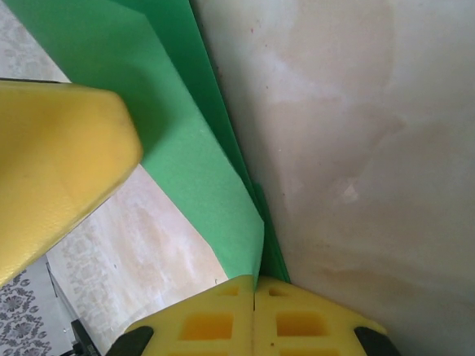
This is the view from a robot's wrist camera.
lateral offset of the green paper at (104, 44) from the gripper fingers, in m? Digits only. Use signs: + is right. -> -0.035
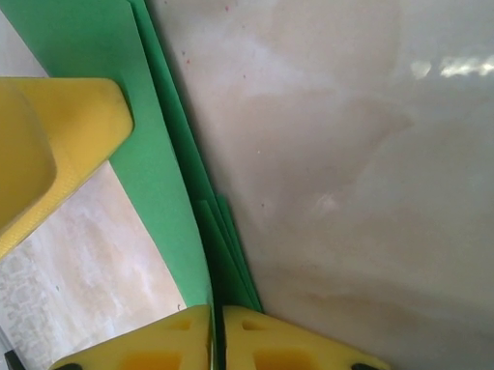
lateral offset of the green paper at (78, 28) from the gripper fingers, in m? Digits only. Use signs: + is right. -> -0.038
